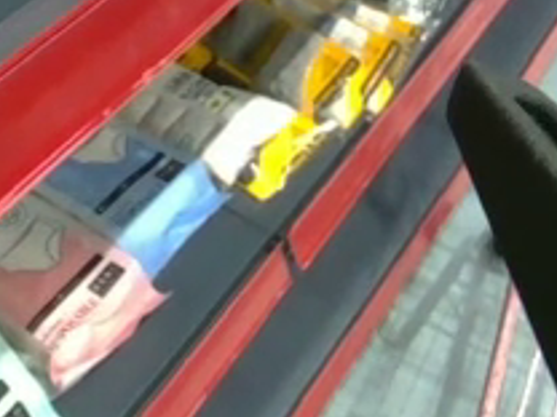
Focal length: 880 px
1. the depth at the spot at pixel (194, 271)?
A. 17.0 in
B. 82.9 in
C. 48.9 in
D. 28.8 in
D.
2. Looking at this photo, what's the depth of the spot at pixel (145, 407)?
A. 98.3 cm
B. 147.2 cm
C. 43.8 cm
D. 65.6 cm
D.
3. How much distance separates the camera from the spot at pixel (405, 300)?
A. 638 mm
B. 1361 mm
B.
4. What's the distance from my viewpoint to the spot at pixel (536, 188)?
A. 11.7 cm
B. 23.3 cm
A.
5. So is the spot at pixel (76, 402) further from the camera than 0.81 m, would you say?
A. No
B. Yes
A.
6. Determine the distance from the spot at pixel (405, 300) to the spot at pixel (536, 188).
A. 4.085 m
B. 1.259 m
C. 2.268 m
B.
